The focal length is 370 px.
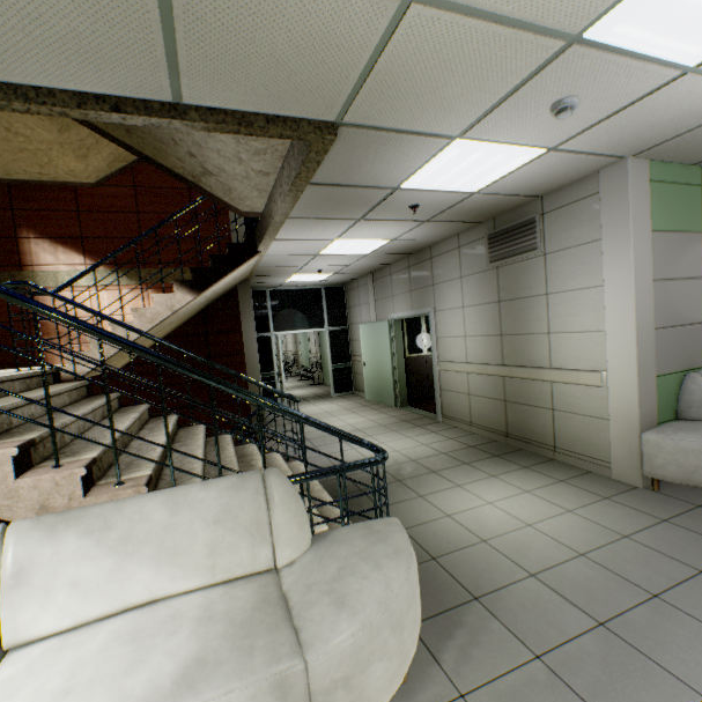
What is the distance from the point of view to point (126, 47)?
178 centimetres

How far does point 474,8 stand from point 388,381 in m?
7.40

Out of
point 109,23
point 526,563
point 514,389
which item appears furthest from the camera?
point 514,389

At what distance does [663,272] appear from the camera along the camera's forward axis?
389 centimetres

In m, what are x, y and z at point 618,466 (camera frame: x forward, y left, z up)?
(3.98, -2.88, -1.25)

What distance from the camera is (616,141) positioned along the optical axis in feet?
10.7

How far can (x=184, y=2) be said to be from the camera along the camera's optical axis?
158cm

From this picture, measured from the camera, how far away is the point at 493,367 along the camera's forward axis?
5565 millimetres

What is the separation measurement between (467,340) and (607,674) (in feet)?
15.4

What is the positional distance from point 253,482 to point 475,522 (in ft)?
7.64

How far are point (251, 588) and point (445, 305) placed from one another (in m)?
5.61

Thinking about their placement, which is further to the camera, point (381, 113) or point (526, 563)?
point (526, 563)

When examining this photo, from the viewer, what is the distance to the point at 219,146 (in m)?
3.49

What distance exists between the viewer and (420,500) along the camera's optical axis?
12.9 ft

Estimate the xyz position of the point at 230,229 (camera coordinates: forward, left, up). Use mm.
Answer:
(8046, 2601, 2613)

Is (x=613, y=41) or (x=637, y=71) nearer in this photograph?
(x=613, y=41)

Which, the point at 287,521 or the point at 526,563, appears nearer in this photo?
the point at 287,521

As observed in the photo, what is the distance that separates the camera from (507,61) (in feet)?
6.99

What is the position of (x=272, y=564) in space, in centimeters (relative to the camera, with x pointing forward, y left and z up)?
(197, 42, -116)

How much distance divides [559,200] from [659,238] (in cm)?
109

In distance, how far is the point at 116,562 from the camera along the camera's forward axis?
1738 millimetres

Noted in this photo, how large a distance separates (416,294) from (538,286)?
115 inches

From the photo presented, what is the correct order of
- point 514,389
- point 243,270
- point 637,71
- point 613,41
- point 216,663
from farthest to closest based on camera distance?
1. point 243,270
2. point 514,389
3. point 637,71
4. point 613,41
5. point 216,663
